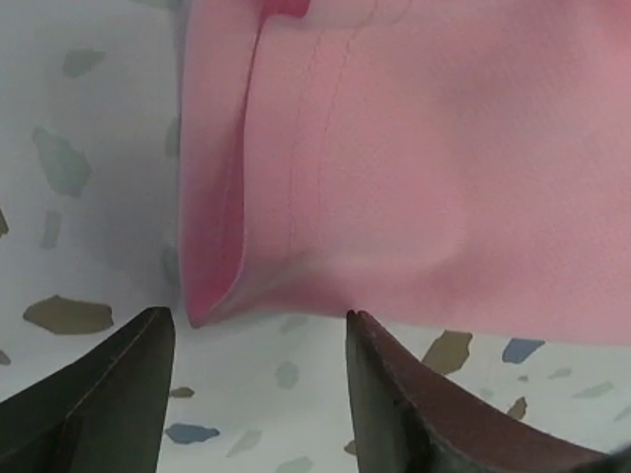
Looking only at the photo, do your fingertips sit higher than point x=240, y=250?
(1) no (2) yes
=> (1)
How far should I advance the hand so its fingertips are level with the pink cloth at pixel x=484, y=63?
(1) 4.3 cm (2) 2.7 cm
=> (2)
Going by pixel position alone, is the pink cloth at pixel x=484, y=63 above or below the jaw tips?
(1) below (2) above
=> (2)
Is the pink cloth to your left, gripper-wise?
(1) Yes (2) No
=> (2)
